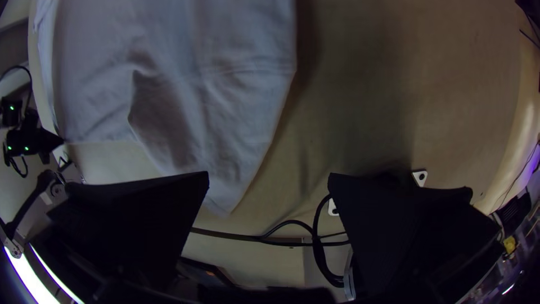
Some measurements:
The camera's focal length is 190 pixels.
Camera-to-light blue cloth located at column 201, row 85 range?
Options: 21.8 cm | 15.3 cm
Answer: 15.3 cm
